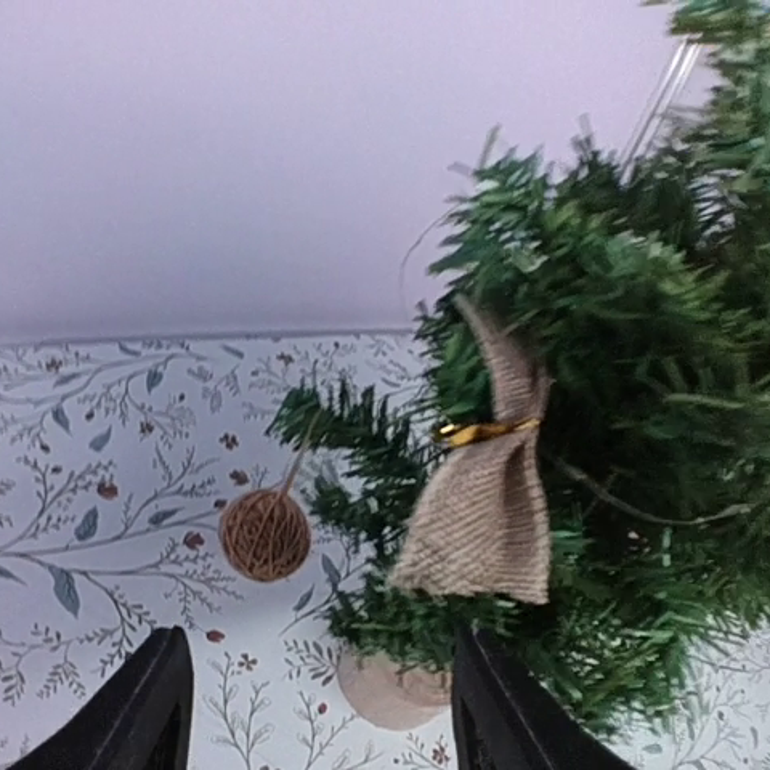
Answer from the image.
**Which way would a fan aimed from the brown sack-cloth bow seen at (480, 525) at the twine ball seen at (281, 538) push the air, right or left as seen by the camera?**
Left.

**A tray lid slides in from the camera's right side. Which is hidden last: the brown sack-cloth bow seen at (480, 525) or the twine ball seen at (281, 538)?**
The twine ball.

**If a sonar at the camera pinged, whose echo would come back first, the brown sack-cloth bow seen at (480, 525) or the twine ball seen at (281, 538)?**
The brown sack-cloth bow.

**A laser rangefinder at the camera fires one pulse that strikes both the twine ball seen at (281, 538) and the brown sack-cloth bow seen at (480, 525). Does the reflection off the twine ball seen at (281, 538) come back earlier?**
No.

